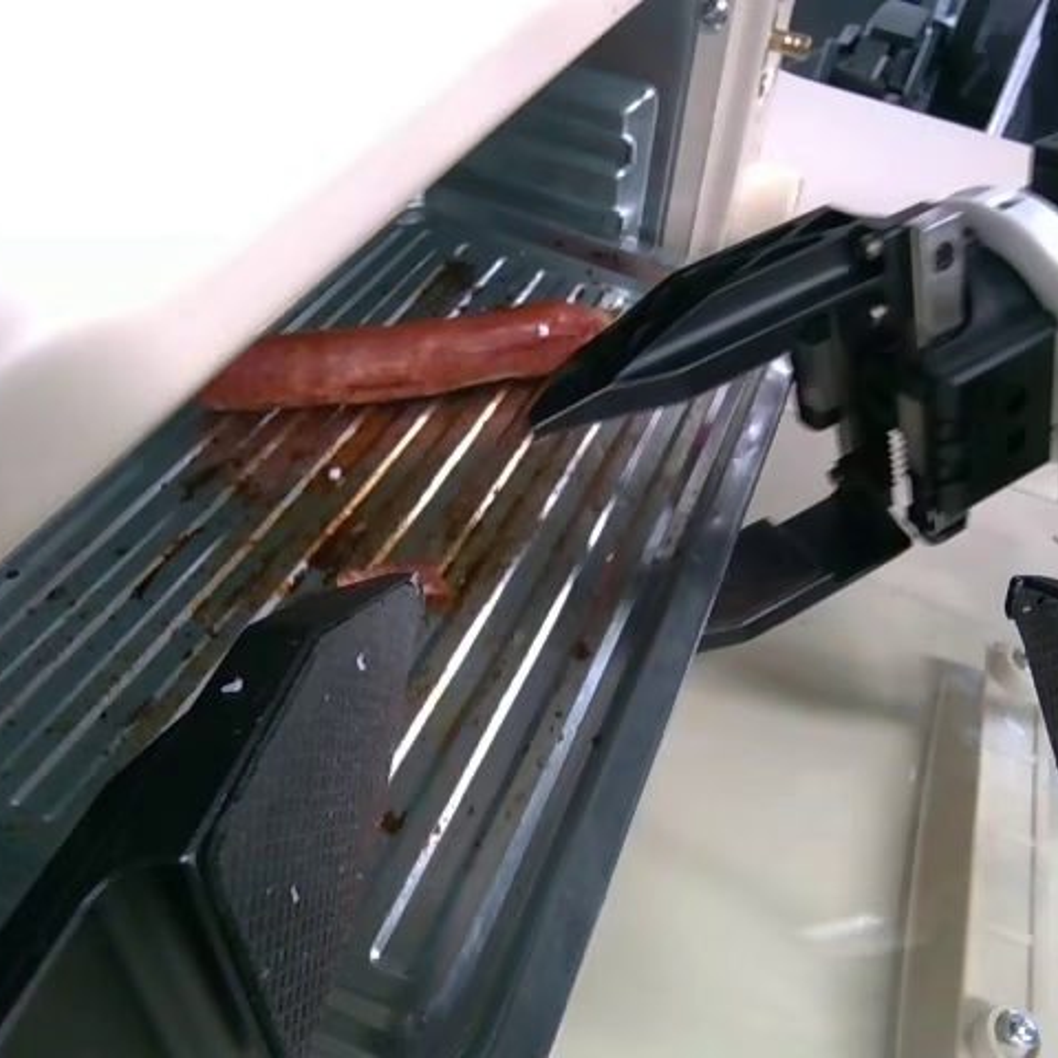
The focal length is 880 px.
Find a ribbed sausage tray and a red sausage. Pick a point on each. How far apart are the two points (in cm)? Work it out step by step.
Ribbed sausage tray: pixel (580, 541), depth ≈ 21.0 cm
Red sausage: pixel (360, 364), depth ≈ 22.8 cm
Difference across the image ≈ 7.5 cm
Depth difference = 22.8 - 21.0 = 1.8 cm
Straight-line distance = √(difference across the image² + depth difference²) = √(7.5² + 1.8²) = 7.7 cm
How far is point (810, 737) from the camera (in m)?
0.255
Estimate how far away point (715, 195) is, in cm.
26.7
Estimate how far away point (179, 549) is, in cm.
19.7
